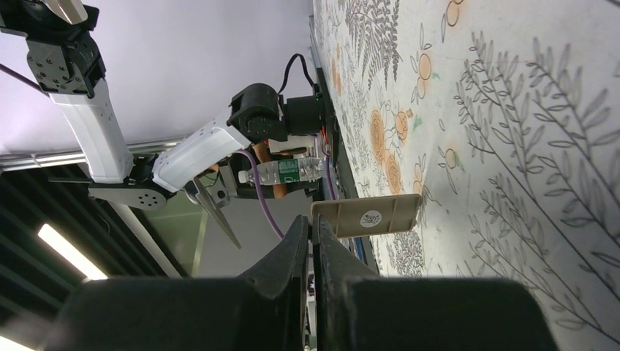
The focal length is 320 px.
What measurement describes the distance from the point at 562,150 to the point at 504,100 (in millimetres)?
23

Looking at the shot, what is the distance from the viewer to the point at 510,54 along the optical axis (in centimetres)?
8.3

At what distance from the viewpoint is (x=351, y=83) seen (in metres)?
0.311

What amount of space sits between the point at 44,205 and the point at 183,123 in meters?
2.252

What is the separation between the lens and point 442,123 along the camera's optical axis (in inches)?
5.00

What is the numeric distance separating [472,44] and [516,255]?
2.60 inches

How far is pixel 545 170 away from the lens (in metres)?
0.076

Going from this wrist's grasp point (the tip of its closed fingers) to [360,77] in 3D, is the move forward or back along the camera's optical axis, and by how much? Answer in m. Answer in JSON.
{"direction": "forward", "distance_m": 0.118}

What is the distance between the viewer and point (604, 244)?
0.208ft

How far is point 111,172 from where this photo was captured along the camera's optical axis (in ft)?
1.754

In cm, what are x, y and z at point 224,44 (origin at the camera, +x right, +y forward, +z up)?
(-20.4, 72.9, 31.2)

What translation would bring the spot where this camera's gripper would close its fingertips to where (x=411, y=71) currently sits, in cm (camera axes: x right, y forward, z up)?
(4.9, 0.4, 7.1)

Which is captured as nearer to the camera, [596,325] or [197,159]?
[596,325]

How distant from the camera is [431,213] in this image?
0.151 meters

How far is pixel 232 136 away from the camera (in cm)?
51.2

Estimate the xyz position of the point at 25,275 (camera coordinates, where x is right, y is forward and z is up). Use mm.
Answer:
(-1981, 2159, -664)

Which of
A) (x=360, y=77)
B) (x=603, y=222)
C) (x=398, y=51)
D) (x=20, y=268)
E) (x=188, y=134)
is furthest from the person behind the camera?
(x=20, y=268)

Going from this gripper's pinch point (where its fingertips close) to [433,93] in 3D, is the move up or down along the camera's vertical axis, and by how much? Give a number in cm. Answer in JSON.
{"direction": "up", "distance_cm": 5.4}

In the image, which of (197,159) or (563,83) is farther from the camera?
(197,159)

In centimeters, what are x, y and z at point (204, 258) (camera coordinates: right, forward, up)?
(-83.6, 242.7, -61.1)

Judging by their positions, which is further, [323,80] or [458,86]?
[323,80]

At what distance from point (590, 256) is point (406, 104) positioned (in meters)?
0.113

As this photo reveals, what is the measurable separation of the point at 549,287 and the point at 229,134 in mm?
482

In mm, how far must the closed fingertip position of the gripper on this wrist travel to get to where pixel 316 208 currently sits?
5

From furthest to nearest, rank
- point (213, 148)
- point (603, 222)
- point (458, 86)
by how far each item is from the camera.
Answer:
point (213, 148), point (458, 86), point (603, 222)

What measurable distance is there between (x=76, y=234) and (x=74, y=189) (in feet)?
1.248

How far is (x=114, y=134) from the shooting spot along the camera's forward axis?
504mm
